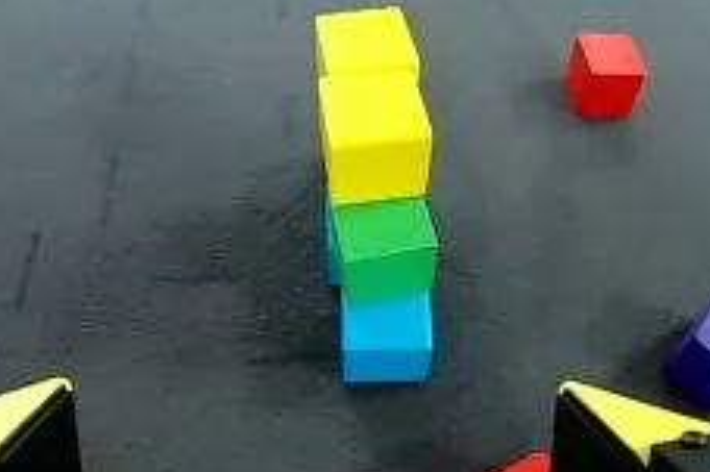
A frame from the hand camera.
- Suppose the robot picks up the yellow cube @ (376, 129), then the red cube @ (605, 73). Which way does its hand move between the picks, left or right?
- right
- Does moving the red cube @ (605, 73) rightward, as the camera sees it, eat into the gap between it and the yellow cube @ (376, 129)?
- no
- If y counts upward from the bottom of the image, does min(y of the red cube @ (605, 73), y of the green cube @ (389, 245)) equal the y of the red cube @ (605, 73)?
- no
